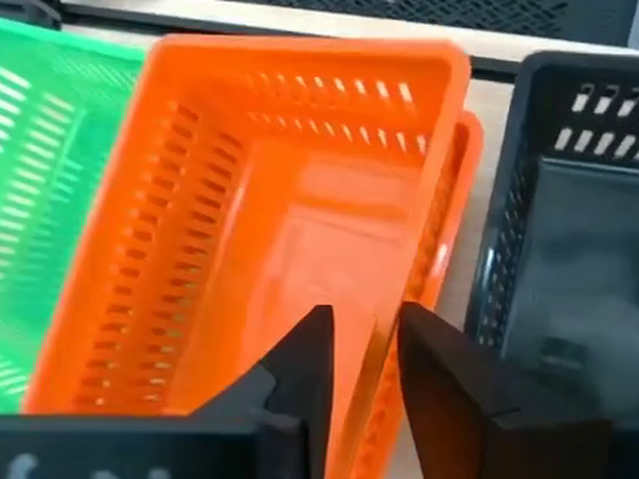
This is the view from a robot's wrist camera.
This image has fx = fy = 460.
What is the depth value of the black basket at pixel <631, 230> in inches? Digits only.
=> 7.1
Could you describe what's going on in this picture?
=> Several plastic baskets with slotted sides sit close together on a light surface, including a green one on the left, orange in the middle and black on the right. A dark gripper reaches in from the bottom, with its two fingers on either side of an orange basket's rim. A second orange rim shows just beside the first.
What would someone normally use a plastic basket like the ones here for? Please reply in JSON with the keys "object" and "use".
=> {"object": "plastic basket", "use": "holding, sorting and carrying small items"}
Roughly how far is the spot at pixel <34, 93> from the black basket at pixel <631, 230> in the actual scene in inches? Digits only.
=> 11.2
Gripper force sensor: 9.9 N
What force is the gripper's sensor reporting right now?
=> The gripper's force sensor reads 9.9 N.
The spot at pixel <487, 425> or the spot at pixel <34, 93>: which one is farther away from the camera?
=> spot at pixel <34, 93>
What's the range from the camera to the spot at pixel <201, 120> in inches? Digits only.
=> 6.9
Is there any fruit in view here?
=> No, there isn't any.
